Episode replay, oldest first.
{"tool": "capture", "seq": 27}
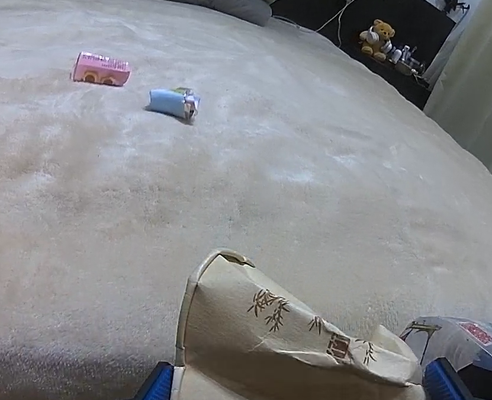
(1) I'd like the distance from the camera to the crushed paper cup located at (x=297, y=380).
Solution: 9.4 cm
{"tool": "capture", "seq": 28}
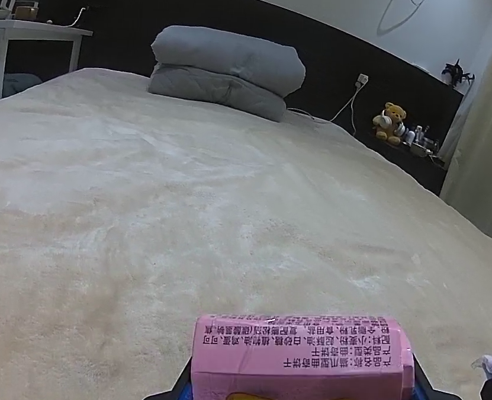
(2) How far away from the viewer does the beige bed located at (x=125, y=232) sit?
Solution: 37.6 cm
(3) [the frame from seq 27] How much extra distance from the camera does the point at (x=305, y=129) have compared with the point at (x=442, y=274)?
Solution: 13.2 cm
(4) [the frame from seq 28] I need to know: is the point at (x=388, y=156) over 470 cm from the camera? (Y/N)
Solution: N
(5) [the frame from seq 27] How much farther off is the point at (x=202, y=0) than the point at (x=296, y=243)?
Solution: 111.4 cm
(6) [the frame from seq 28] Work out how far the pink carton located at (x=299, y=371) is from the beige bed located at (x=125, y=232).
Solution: 32.2 cm
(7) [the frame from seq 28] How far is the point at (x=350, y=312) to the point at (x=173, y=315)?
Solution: 17.5 cm
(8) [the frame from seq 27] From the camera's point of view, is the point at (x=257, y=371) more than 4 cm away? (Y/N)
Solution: Y
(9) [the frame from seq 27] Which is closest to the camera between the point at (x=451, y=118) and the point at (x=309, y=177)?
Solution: The point at (x=309, y=177)
